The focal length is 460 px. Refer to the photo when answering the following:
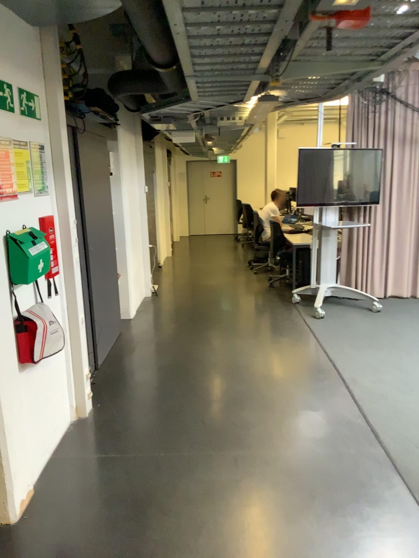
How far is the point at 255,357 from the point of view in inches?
163

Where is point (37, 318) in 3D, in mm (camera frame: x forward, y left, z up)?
(2402, 890, -236)

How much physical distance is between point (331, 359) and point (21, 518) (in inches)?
107

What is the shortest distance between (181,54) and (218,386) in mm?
2485

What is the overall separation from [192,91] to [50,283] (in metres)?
1.39

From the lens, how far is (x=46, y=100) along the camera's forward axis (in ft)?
8.98

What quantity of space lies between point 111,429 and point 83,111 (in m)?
2.32

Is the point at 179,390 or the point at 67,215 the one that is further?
the point at 179,390

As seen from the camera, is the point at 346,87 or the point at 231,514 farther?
the point at 346,87

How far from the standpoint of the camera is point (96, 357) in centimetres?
410

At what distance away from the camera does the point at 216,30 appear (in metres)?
1.67

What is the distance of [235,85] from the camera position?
8.46 ft

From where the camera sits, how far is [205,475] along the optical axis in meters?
2.55

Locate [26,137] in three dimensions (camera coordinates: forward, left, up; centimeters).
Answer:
(242, 95, 71)

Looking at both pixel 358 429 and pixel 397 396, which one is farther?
pixel 397 396

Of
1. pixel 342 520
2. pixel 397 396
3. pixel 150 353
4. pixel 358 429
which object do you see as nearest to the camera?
pixel 342 520

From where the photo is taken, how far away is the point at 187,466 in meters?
2.63

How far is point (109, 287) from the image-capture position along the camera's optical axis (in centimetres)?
454

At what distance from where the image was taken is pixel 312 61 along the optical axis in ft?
7.18

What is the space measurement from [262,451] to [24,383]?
55.6 inches

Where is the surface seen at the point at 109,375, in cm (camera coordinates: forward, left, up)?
(386, 83, -85)

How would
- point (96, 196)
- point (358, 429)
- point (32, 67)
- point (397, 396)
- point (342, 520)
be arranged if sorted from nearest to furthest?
point (342, 520), point (32, 67), point (358, 429), point (397, 396), point (96, 196)

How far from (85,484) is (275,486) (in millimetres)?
1020
